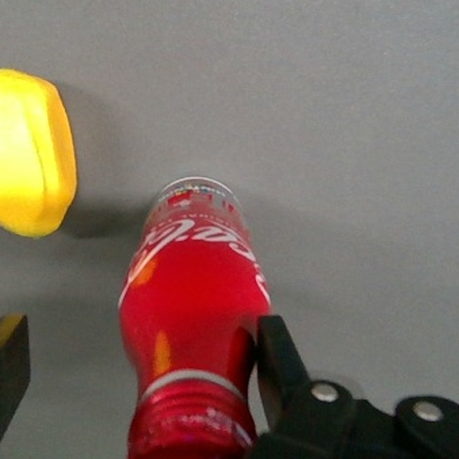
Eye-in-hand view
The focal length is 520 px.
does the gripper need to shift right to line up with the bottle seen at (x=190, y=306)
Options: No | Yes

Yes

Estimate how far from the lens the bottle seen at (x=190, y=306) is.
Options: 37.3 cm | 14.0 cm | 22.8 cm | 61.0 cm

14.0 cm

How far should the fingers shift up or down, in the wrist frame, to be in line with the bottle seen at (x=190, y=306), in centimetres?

1.5 cm up

